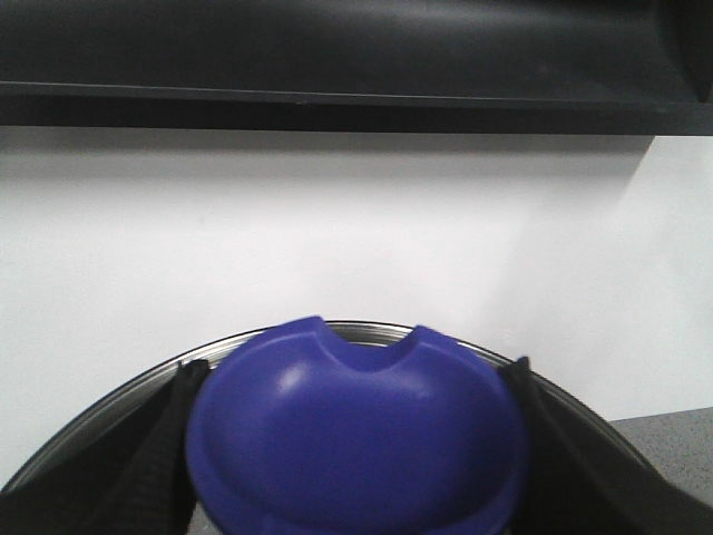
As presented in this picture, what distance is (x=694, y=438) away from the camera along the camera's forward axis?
0.537 metres

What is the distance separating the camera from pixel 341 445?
9.8 centimetres

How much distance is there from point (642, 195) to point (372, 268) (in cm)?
24.8

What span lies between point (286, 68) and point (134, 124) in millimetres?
91

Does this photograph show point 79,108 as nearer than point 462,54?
Yes

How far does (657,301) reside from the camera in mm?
525

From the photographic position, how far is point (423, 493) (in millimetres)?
92

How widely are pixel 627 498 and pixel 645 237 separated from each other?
0.490 meters

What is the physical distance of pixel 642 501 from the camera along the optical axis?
6.5 centimetres

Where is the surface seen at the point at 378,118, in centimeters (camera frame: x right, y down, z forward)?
(1.3, -7.7, 33.4)

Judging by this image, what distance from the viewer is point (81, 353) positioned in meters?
0.406

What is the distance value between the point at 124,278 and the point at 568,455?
37.2 cm

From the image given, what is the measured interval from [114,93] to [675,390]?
579mm

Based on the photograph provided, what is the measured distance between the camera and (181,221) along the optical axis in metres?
0.391

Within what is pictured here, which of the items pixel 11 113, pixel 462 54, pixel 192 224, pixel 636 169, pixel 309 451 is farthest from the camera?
pixel 636 169

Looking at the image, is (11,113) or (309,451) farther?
(11,113)

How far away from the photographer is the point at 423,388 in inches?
4.14

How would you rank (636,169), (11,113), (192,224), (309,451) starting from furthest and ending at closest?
(636,169)
(192,224)
(11,113)
(309,451)

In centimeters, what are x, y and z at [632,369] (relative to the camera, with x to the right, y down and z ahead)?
(27.0, 12.2, 54.4)

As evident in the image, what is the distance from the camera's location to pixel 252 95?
0.308 meters

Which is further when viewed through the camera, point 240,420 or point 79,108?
point 79,108

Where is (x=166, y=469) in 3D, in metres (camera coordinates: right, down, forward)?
(-0.028, 0.033, 0.083)

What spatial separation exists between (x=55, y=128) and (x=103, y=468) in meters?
0.339
